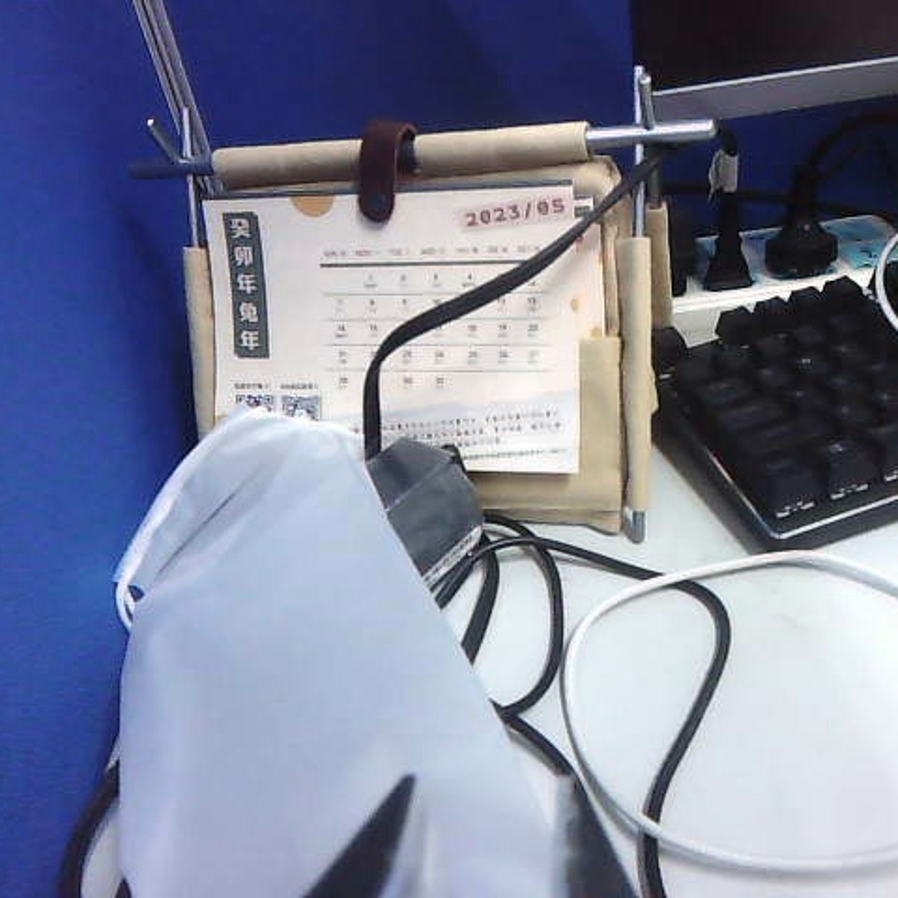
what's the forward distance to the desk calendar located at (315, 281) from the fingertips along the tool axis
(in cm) 27.6 cm.
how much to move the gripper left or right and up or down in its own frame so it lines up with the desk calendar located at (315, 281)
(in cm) Left by 10.0 cm, down by 3.0 cm.
